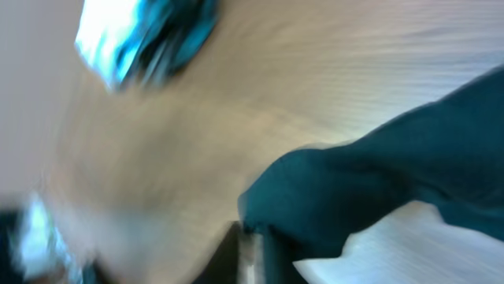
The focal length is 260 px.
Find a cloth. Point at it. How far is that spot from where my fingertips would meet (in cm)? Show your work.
Where the fingertips would meet: pixel (249, 234), depth ≈ 9.5 cm
Cloth: pixel (137, 34), depth ≈ 36.1 cm
Ahead = object depth − fingertip depth = 36.1 − 9.5 = 26.6 cm
Right of the fingertips ≈ -16.0 cm
Down from the fingertips ≈ -18.6 cm
Straight-line distance = √(ahead² + right² + down²) = √(26.6² + (-16.0)² + (-18.6)²) = 36.2 cm
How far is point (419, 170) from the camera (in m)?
0.22
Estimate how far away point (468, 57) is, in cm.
22.6
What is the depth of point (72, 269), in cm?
54.8
